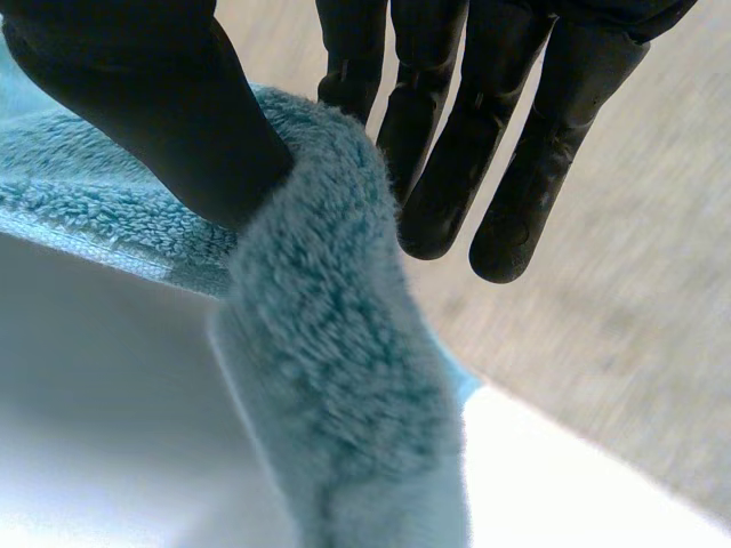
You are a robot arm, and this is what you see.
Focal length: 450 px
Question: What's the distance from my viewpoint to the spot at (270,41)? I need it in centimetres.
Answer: 69.8 centimetres

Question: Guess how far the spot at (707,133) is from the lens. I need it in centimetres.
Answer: 51.2 centimetres

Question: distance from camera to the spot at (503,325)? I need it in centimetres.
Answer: 59.9 centimetres

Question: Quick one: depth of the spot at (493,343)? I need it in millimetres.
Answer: 604 millimetres

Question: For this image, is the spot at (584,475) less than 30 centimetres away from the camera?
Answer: no

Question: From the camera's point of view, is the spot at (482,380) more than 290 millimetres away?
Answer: yes

